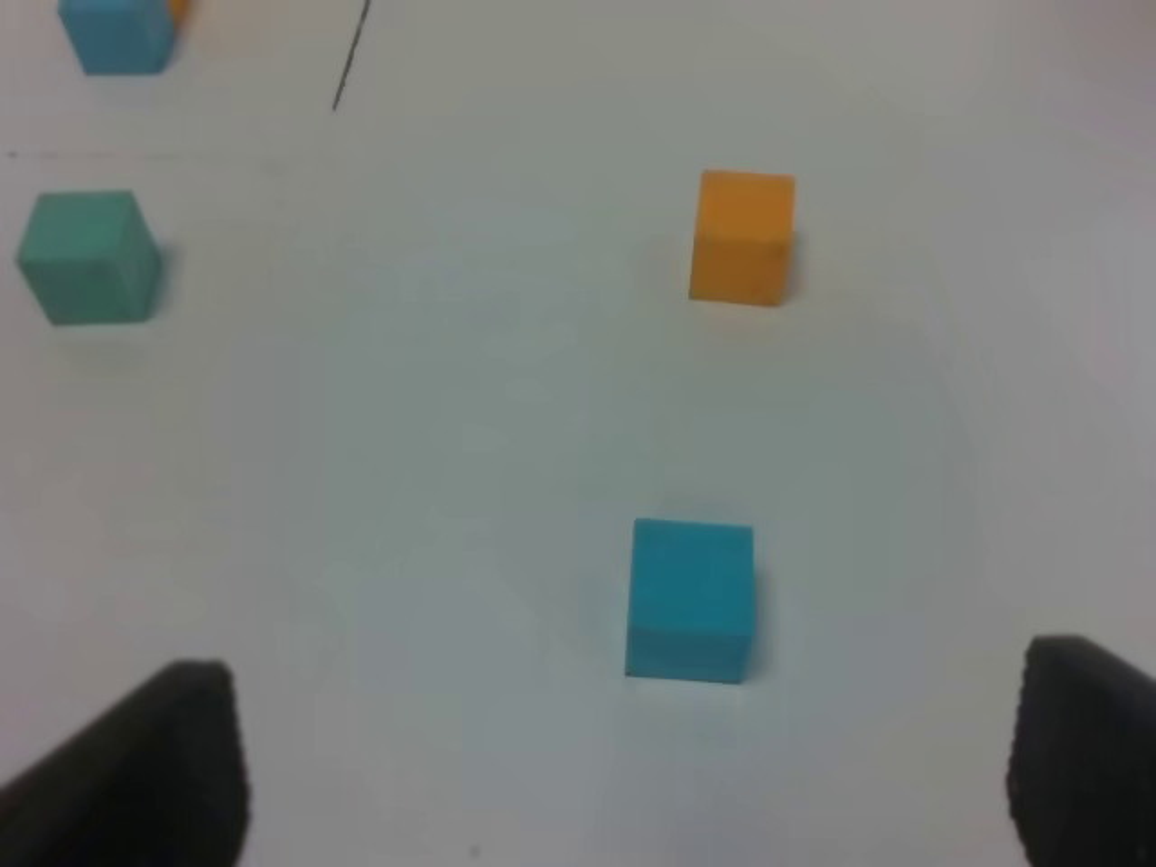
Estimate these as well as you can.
Prompt: With the gripper fingers opening to 20 cm, is the teal-green block at column 87, row 257 too wide to fit between them?
A) Yes
B) No
Response: B

Prompt: With an aperture of 2.4 cm, is the gripper too narrow for the orange block at column 743, row 239?
A) Yes
B) No
Response: A

Prompt: Versus the teal-green block at column 87, row 257, is the orange block at column 743, row 239 further right or further left in the image?
A) left
B) right
Response: B

Prompt: To bring the blue block at column 690, row 602 to the teal-green block at column 87, row 257, should the robot move it toward the left or the right side of the image?
A) left
B) right
Response: A

